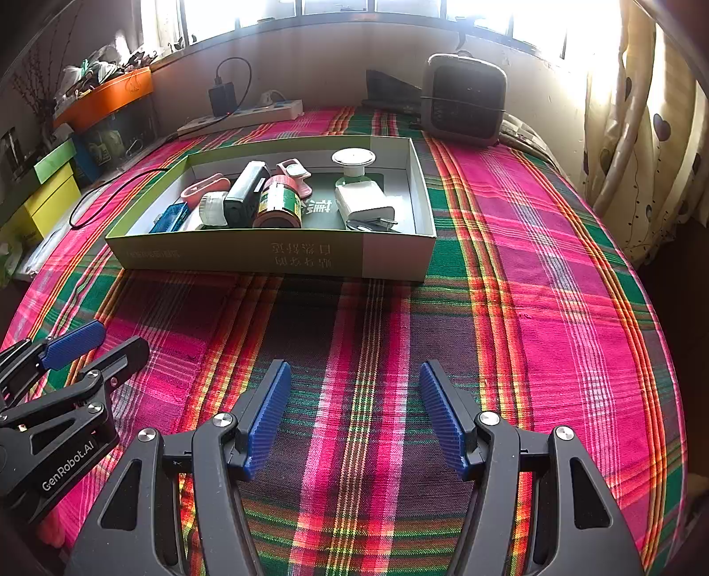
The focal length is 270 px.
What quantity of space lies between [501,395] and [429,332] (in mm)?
51

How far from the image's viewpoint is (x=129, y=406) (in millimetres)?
107

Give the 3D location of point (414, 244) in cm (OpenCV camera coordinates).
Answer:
(3.2, -2.7, 13.8)

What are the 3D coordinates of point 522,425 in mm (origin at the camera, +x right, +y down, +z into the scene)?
(83, 62, 104)

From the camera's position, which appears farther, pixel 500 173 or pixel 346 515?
pixel 500 173

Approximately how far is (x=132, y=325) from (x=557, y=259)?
32.3 centimetres

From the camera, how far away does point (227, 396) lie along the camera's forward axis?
0.117 m

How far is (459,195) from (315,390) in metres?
0.204

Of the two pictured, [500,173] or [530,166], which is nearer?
[500,173]

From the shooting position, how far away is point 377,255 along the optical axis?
0.478 feet

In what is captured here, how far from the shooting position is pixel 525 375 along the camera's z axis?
120 millimetres

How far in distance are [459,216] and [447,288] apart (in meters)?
0.081

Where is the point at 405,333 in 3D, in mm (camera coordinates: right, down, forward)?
(27, 19, 139)

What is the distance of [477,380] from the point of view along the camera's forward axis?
0.396 ft

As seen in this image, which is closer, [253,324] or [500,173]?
[253,324]

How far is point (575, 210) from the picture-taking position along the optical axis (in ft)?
0.758

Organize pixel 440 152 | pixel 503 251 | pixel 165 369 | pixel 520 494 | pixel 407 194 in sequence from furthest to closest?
pixel 440 152
pixel 407 194
pixel 503 251
pixel 165 369
pixel 520 494

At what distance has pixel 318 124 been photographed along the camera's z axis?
1.217ft

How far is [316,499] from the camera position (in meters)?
0.089

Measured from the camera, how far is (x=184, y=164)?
0.232m

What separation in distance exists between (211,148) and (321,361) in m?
0.395

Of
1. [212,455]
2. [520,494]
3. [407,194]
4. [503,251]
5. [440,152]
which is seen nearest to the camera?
[212,455]

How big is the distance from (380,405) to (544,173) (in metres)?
0.390
